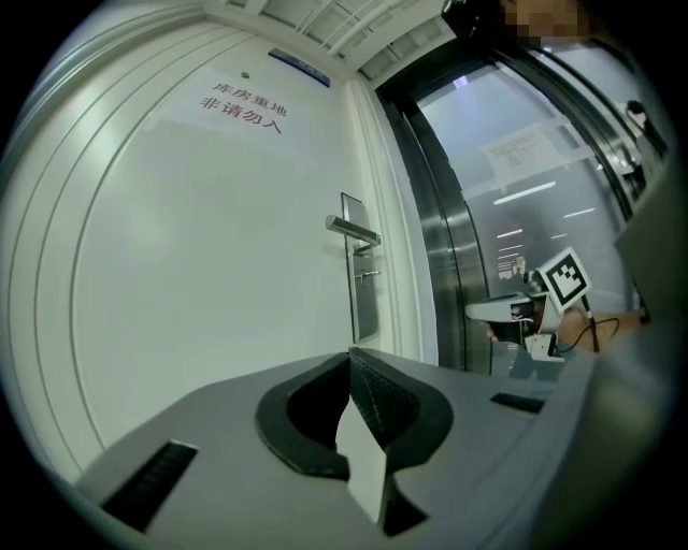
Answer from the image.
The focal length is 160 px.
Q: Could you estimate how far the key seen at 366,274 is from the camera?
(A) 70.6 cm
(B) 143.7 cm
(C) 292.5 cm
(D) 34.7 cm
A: D
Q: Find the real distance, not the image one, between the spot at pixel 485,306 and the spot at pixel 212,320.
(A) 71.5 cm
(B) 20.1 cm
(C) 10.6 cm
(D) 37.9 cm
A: D
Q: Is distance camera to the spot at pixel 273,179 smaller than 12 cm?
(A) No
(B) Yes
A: A
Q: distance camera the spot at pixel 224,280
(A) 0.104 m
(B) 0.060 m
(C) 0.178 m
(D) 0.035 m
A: C
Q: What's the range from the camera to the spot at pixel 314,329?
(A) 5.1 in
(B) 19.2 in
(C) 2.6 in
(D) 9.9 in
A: D
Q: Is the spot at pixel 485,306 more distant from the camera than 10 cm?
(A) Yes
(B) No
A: A
